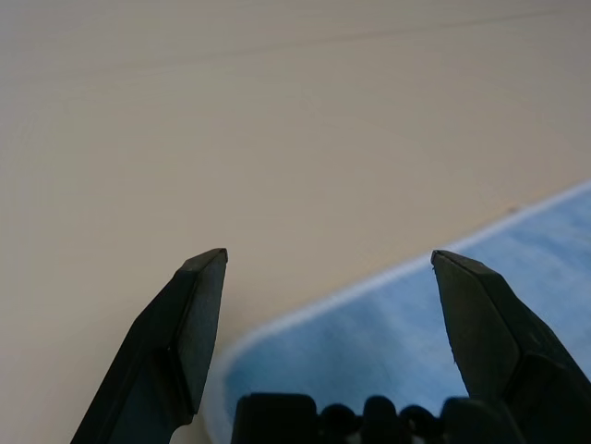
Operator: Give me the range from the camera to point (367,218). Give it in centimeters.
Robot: 27.3cm
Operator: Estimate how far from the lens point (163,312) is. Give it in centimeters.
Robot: 8.3cm
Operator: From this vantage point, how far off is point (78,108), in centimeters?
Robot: 32.0cm
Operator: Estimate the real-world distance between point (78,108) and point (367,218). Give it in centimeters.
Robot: 27.1cm
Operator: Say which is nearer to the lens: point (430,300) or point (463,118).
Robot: Point (430,300)
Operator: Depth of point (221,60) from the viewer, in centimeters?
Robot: 39.3cm
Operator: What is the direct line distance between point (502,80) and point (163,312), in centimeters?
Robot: 48.3cm
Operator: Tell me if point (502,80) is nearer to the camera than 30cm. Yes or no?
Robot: No
